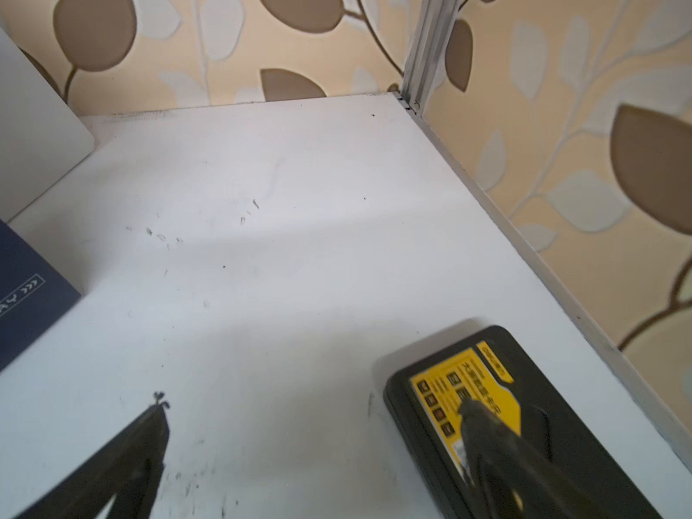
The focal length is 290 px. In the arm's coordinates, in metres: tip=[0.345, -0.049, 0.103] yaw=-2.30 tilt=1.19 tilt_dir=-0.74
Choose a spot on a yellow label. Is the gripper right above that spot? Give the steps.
Yellow label: pixel (493, 359)
Going straight down, the gripper lands at: (308, 469)
Error right in the picture ~ 0.113 m
Error up in the picture ~ 0.050 m
Picture right, in the arm's axes = (cos(yaw), sin(yaw)) = (cos(-2.30), sin(-2.30)) = (-0.666, -0.746)
Picture up, in the arm's axes = (-sin(yaw), cos(yaw)) = (0.746, -0.666)
Move = error right * picture right + error up * picture up = 0.113 * (-0.666, -0.746) + 0.050 * (0.746, -0.666) = (-0.038, -0.118) m
Target = tip + move = (0.345, -0.049) + (-0.038, -0.118) = (0.307, -0.167) m
Distance to move = sqrt((-0.038)**2 + (-0.118)**2) = 0.124 m
Lined up (within 0.02 m)? 0.124 >= 0.02, so no
